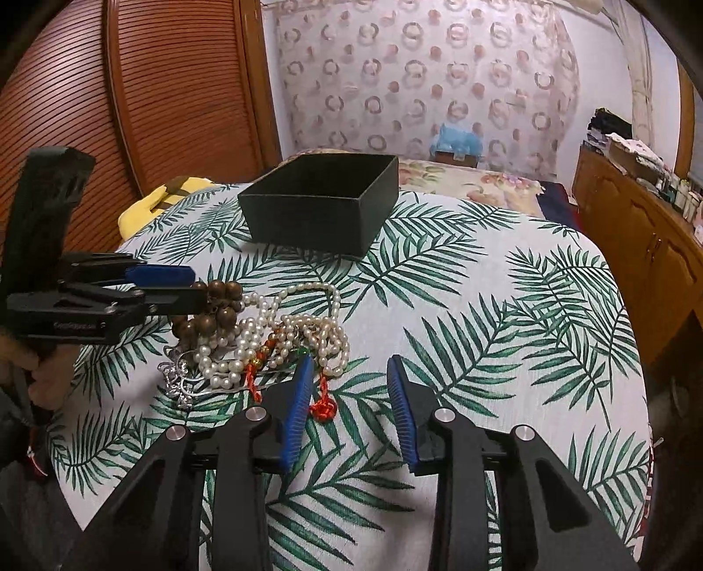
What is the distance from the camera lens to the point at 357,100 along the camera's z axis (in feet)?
5.50

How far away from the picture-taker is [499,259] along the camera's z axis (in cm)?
21.5

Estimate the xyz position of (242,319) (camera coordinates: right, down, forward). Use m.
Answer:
(-0.078, 0.016, 0.185)

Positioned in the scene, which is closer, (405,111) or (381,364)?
(381,364)

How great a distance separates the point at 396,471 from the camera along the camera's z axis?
0.368 ft

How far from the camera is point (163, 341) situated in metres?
0.18

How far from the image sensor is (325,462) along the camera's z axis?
0.389 ft

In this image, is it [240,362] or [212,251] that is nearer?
[240,362]

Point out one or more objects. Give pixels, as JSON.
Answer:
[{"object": "silver chain", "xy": [176, 378]}, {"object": "red cord charm", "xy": [323, 406]}]

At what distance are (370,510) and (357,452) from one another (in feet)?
0.11

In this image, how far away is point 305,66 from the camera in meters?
1.55

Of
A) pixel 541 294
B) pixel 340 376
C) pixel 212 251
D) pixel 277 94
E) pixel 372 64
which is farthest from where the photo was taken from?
pixel 277 94

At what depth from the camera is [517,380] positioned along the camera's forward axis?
13.6 cm

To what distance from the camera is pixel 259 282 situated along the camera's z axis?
22.3 cm

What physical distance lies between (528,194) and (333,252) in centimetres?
115.7

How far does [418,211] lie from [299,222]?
136 mm

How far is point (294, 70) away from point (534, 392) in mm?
2458

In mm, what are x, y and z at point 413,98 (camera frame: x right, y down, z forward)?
(458, -1438, 1545)
